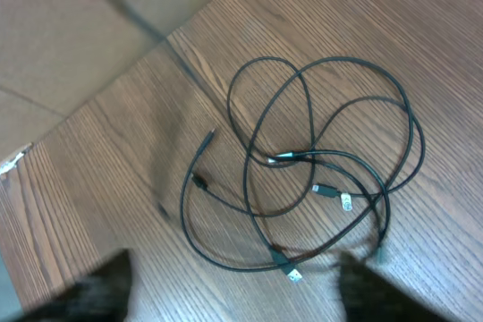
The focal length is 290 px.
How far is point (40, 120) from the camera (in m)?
0.434
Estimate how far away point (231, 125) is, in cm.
39.4
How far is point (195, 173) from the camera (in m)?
0.392
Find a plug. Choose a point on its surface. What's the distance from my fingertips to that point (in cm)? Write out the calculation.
Where the fingertips would meet: pixel (234, 264), depth: about 9.5 cm
Plug: pixel (279, 258), depth: about 34.5 cm
Forward = object depth - fingertip depth = 34.5 - 9.5 = 25.0 cm
Right of the fingertips: about 5.0 cm
Down from the fingertips: about 8.2 cm
Distance = sqrt(forward^2 + right^2 + down^2) = sqrt(25.0^2 + 5.0^2 + 8.2^2) = 26.8 cm
